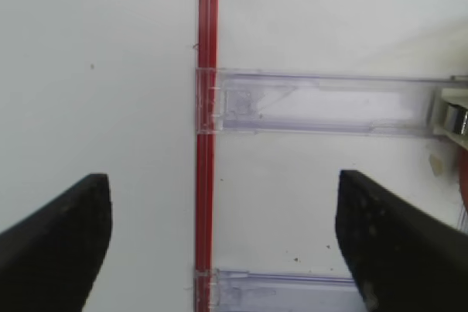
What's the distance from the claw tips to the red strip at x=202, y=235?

14.1 centimetres

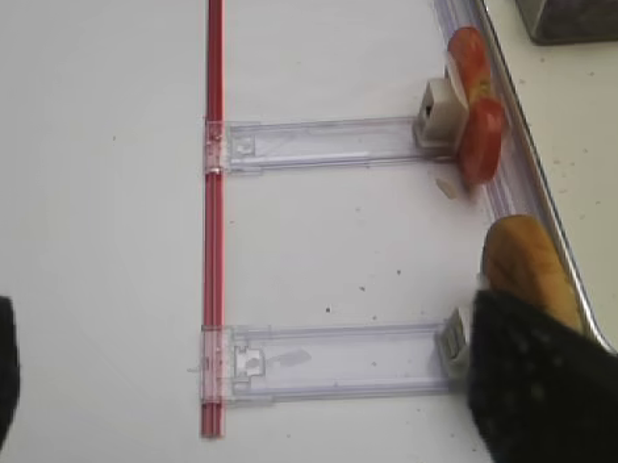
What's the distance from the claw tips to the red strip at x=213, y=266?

24.5 centimetres

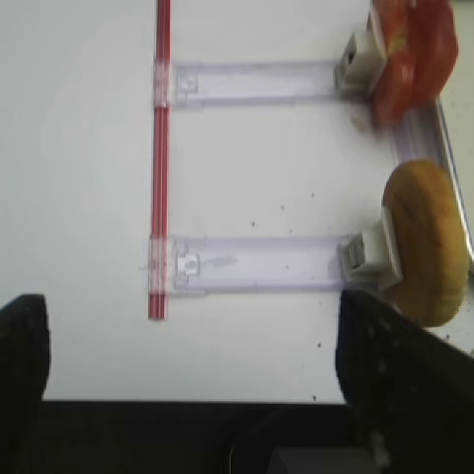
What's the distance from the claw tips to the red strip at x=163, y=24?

31.3 centimetres

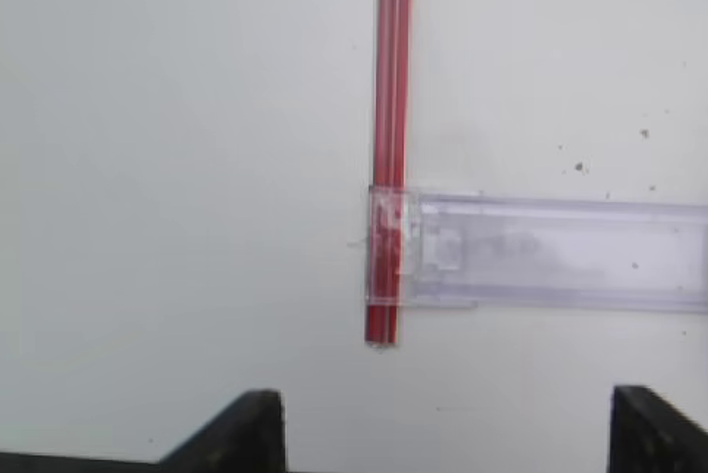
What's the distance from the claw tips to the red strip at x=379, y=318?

12.3 centimetres

